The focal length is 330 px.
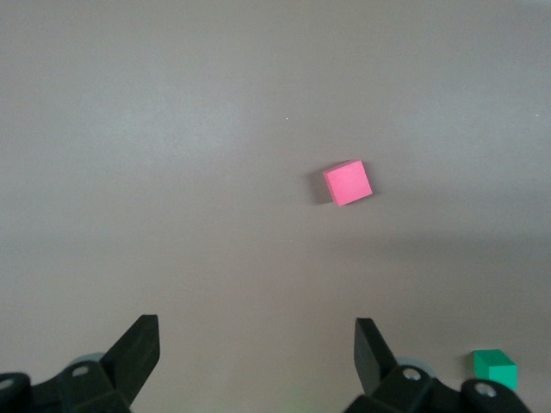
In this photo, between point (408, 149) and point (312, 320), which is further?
point (312, 320)

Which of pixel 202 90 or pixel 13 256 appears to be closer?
pixel 202 90

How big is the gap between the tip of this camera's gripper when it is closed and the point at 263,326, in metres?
0.517

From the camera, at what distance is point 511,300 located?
2.062ft

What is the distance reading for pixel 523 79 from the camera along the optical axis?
1.853 ft

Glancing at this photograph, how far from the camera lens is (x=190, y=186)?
0.613 metres

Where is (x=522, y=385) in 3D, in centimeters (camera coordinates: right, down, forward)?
(48.3, 34.8, 65.7)

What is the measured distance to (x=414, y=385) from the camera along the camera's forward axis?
0.099 metres

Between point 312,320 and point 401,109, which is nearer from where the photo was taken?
point 401,109

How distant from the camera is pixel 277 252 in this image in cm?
62.8

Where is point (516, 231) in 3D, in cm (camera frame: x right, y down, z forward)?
(43.8, 4.0, 60.7)

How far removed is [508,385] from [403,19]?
0.677m

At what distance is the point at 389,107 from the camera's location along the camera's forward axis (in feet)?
1.901

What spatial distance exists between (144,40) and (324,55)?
31.3 cm

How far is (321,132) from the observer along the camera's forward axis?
59.0cm

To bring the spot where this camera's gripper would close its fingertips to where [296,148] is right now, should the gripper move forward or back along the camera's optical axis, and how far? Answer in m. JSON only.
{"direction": "forward", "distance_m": 0.432}

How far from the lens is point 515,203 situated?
59.9 centimetres

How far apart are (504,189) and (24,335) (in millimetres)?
973

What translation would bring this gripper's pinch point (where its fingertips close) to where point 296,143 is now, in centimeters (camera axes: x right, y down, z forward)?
(4.3, -18.2, 43.1)

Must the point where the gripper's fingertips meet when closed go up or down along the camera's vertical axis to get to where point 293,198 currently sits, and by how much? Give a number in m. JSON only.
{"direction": "up", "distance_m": 0.084}

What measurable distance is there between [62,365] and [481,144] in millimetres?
920

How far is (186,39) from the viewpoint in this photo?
0.572 meters

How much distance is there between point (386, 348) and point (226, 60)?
0.564 meters

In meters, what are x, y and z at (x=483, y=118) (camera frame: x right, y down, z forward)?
(0.358, -0.160, 0.577)

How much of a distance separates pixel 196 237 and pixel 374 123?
1.256 feet
